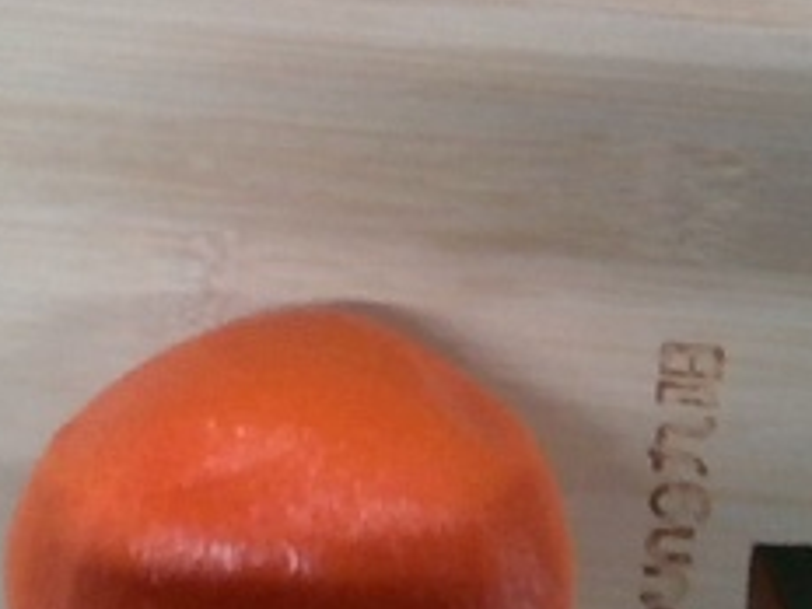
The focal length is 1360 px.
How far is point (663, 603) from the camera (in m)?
0.216
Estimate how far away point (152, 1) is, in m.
0.202
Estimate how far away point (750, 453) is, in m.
0.213
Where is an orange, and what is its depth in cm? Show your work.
Pixel: (288, 565)
Edges: (8, 603), (572, 603)
Span in the image = 572 - 8 = 564 px
Real span ~ 7.1 cm
Depth = focal length * real span / span in the image = 1360 * 7.1 / 564 = 17.1 cm
